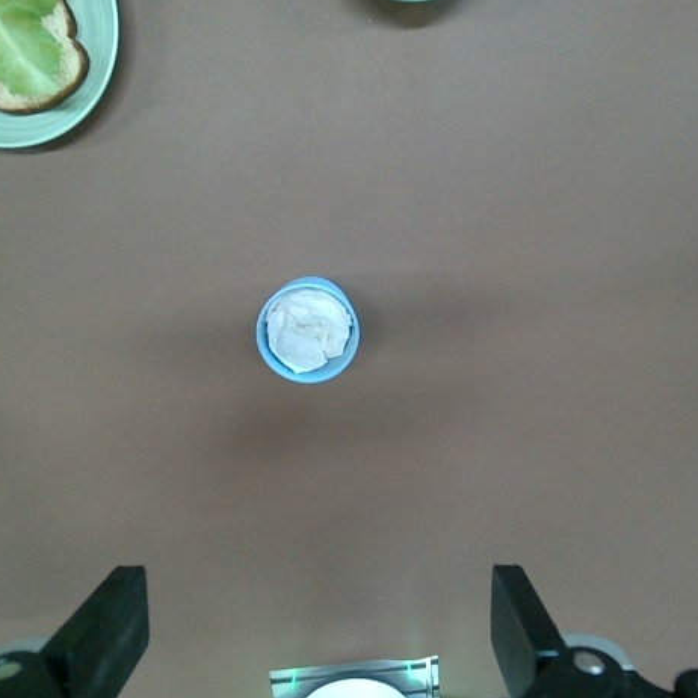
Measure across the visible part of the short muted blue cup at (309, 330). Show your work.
Actual size ≈ 8.2 cm
Edges: (265, 360), (350, 303)
Size in the image = sqrt((350 - 265)^2 + (360 - 303)^2) = 102 px
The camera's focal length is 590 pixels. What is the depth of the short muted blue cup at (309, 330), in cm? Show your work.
Depth = focal length * actual size / size in the image = 590 * 8.2 / 102 = 47.4 cm
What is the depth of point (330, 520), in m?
0.616
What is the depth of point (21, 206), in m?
0.511
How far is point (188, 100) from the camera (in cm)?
49.3
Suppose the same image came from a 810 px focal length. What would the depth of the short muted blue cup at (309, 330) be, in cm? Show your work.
Depth = focal length * actual size / size in the image = 810 * 8.2 / 102 = 65.1 cm
